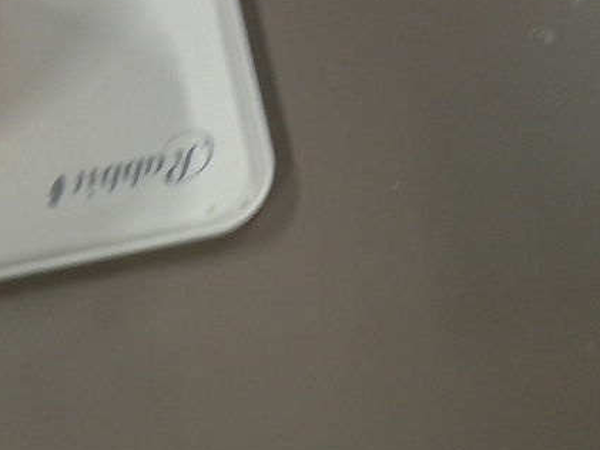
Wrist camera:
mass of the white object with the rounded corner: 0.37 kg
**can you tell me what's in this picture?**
the corner of a white, tray-like object with upside-down cursive lettering sits on a plain grey-brown surface.

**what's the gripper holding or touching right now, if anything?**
nothing that can be seen

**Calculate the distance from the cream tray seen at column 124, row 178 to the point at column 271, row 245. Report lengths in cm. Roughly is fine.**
About 8 cm

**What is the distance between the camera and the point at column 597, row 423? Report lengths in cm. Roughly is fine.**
About 28 cm

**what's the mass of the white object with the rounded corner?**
it's 0.37 kg.

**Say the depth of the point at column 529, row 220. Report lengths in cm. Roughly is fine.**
About 32 cm

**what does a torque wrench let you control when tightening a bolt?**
it lets you control how much twisting force you put on the bolt.

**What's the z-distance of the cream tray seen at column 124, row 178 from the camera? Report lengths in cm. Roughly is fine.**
About 33 cm

